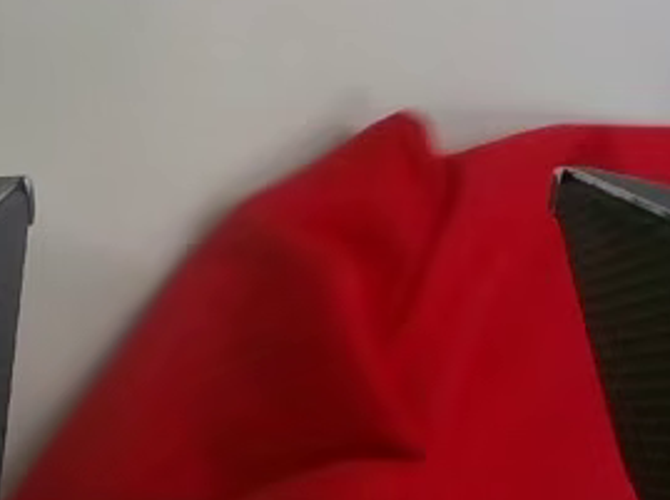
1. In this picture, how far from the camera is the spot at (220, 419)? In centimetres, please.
I'd say 14.2 centimeters.
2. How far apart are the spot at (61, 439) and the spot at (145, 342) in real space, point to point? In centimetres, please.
Straight line: 1.9 centimeters.
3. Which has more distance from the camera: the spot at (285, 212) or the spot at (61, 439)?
The spot at (285, 212), by depth.
